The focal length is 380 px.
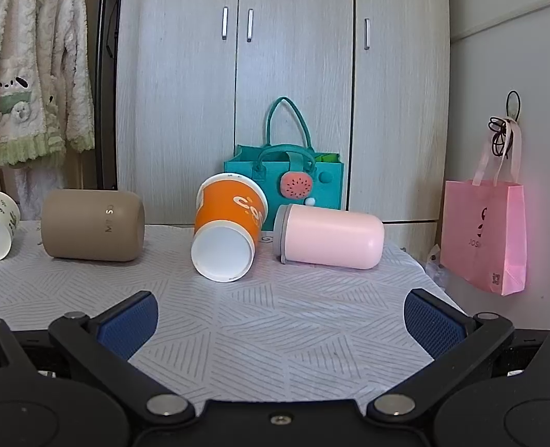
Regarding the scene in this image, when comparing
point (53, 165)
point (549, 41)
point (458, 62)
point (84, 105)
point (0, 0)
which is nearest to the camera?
point (0, 0)

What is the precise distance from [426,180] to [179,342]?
1137 mm

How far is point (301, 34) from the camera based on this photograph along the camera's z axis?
3.377ft

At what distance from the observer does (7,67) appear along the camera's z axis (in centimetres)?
64.5

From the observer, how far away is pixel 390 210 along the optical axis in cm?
122.2

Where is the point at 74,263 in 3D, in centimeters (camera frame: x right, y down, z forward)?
(-21.5, 4.5, 37.1)

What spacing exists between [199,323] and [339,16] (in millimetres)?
1048

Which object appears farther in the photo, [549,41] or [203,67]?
[203,67]

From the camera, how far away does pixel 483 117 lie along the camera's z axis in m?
0.995

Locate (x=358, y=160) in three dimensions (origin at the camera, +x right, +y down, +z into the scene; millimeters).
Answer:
(258, -192, 1159)

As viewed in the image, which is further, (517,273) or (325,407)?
(517,273)

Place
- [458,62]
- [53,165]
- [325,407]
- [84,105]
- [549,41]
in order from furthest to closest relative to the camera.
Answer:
[458,62] > [84,105] > [53,165] > [549,41] > [325,407]

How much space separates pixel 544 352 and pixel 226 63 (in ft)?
3.589

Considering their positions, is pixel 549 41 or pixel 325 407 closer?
pixel 325 407

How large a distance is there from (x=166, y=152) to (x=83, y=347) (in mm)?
1062

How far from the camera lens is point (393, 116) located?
3.725 ft

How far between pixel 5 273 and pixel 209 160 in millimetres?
806

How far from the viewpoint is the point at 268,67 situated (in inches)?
41.17

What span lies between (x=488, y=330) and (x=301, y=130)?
41.57 inches

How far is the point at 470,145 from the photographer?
3.527ft

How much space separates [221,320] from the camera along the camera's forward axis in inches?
11.62

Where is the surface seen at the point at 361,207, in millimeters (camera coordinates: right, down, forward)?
(274, -48, 1202)

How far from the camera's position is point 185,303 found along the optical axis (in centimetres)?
31.8
